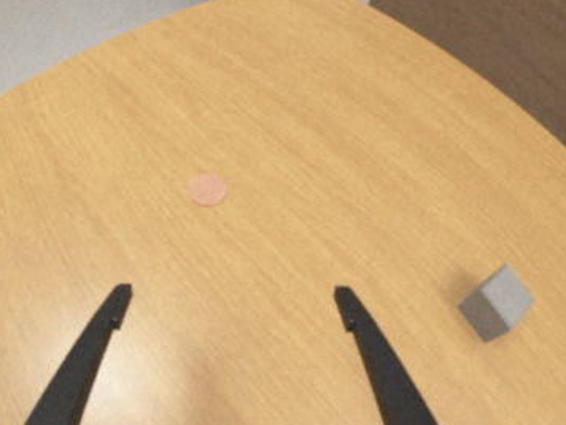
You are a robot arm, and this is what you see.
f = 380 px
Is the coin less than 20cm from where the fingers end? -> Yep.
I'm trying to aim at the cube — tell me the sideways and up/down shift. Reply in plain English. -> The planar move that aligns the end effector with the cube is 14cm to the right and 3cm down.
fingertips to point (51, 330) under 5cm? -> Nope.
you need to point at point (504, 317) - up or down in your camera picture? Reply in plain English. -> Pointing the TCP at point (504, 317) means moving it in the image down.
